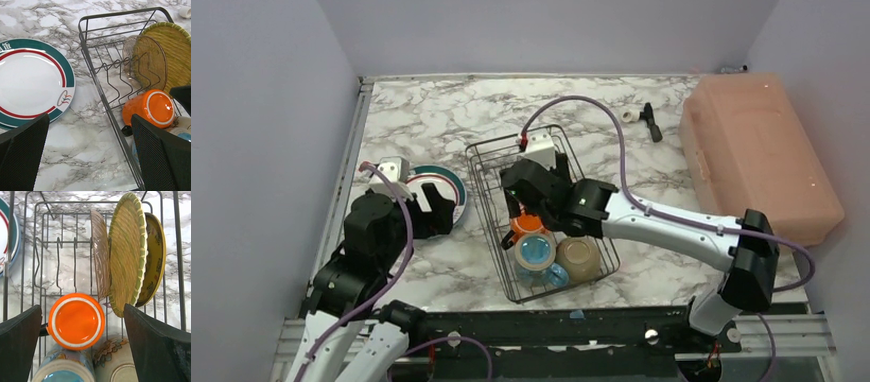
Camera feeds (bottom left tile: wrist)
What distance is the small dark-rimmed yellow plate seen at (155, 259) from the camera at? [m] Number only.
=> 0.206
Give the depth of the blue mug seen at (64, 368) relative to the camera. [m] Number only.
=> 0.185
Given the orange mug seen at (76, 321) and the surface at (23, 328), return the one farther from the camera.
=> orange mug seen at (76, 321)
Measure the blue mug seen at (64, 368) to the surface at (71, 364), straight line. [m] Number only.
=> 0.010
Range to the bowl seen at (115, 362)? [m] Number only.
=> 0.245
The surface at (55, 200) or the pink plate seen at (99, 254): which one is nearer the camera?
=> pink plate seen at (99, 254)
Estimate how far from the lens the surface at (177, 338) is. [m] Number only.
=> 0.066
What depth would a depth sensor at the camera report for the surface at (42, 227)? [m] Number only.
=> 0.339
